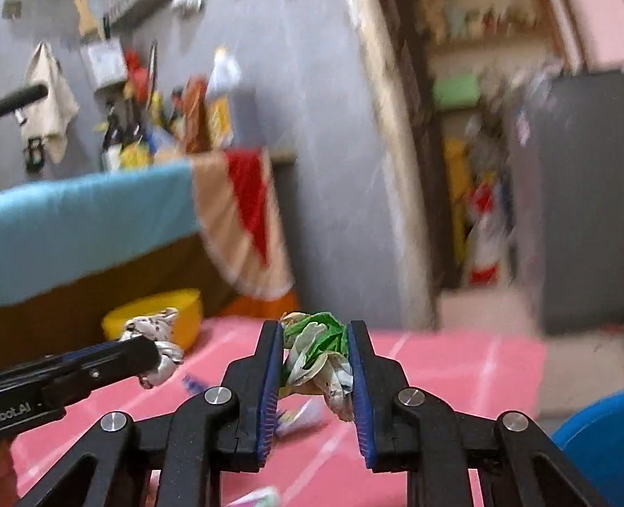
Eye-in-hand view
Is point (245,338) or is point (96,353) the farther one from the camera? point (245,338)
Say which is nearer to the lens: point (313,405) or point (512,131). point (313,405)
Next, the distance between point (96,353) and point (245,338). 0.298 metres
